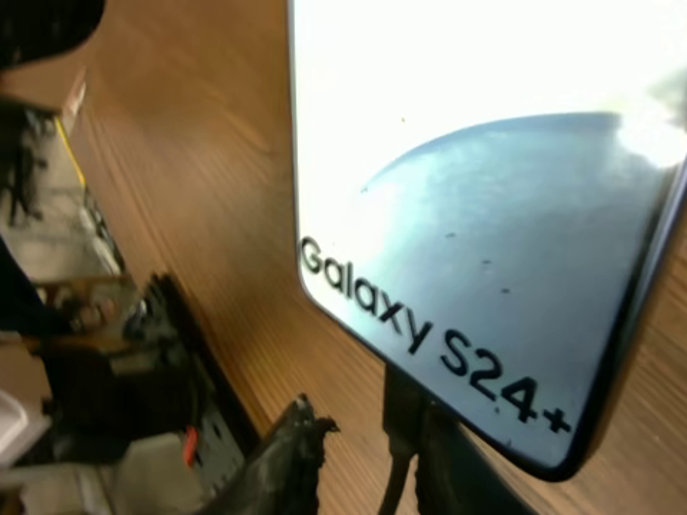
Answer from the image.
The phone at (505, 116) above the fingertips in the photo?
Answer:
Yes.
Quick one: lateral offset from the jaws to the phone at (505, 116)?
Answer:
Right 18 millimeters.
